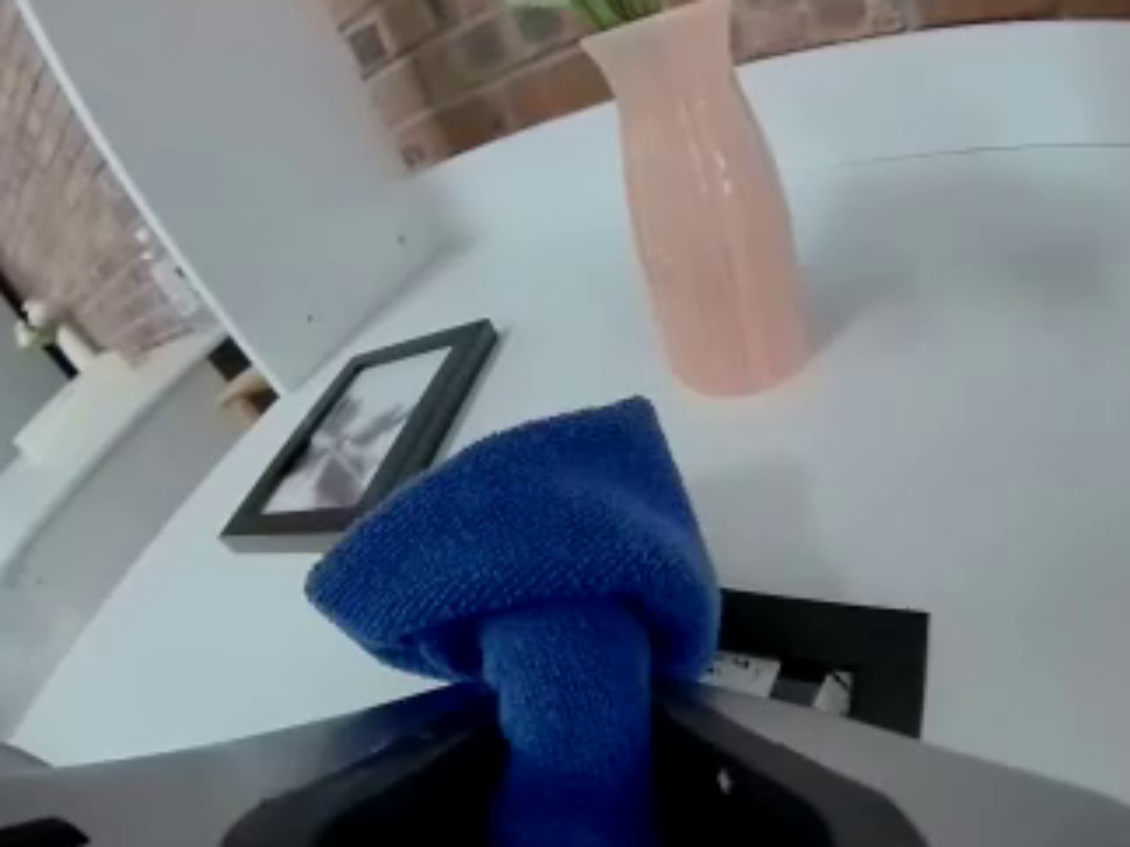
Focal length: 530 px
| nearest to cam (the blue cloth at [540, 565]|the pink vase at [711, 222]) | blue cloth |
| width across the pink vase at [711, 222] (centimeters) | 4.8 |
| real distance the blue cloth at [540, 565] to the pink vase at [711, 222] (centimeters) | 11.9 |
